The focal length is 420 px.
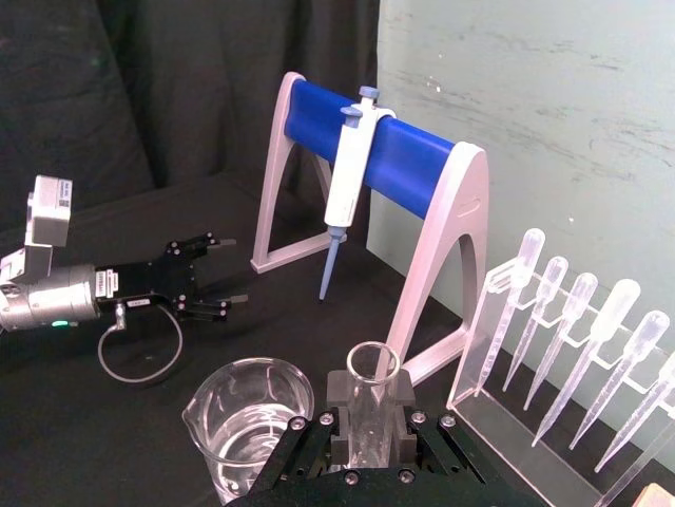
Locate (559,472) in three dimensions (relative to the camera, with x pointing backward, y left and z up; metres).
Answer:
(-0.390, -0.211, -0.207)

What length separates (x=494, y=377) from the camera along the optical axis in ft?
1.58

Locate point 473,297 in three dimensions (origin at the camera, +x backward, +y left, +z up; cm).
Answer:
(-46.4, -15.3, -4.8)

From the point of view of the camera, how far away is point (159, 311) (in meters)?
0.55

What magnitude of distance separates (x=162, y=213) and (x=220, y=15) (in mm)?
367

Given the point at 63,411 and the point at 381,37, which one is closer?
the point at 63,411

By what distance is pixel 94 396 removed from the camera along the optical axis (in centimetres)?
45.2

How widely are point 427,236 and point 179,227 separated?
20.10 inches

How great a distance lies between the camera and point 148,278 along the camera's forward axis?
434mm

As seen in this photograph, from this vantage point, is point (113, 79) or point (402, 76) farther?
point (402, 76)

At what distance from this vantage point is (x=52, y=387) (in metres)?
0.46

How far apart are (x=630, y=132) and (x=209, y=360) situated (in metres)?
0.64

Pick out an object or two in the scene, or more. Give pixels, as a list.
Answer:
- beaker [250, 415]

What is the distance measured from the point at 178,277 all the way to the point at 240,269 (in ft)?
0.64

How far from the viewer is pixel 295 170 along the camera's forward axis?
3.124ft

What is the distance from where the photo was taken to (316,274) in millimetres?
631

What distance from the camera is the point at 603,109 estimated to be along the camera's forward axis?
0.59 metres

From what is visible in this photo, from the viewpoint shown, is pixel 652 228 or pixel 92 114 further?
pixel 92 114
